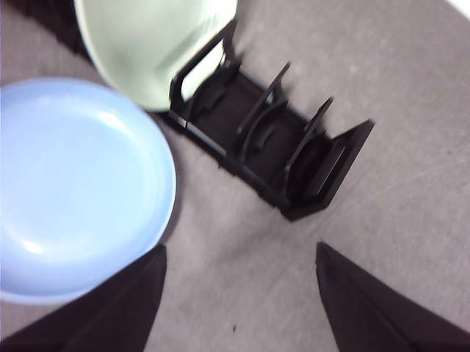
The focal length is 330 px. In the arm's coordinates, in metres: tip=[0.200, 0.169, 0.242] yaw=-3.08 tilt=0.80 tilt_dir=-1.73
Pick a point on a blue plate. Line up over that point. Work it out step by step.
Blue plate: at (77, 183)
Spot straight below the gripper: (187, 292)
Offset right in the picture ≈ -0.113 m
Offset up in the picture ≈ 0.095 m
Picture right, in the arm's axes = (cos(yaw), sin(yaw)) = (cos(-3.08), sin(-3.08)) = (-0.998, -0.062)
Picture up, in the arm's axes = (-sin(yaw), cos(yaw)) = (0.062, -0.998)
Move = offset right × picture right + offset up × picture up = -0.113 × (-0.998, -0.062) + 0.095 × (0.062, -0.998) = (0.119, -0.088) m
Target = tip + move = (0.200, 0.169) + (0.119, -0.088) = (0.319, 0.081) m
Length of the move = √(0.119² + (-0.088)²) = 0.148 m
Lined up before moving (within 0.02 m)? 0.148 ≥ 0.02, so no
